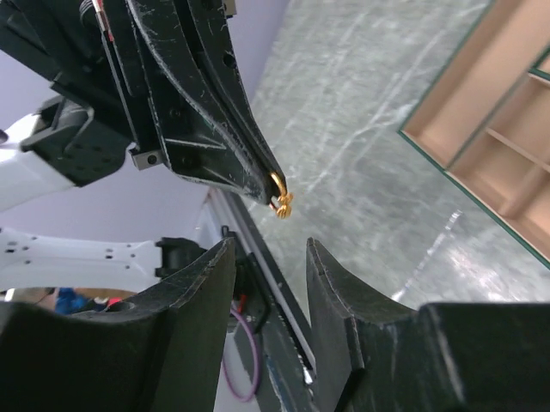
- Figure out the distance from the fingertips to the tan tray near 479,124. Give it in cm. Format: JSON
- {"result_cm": 19.4}
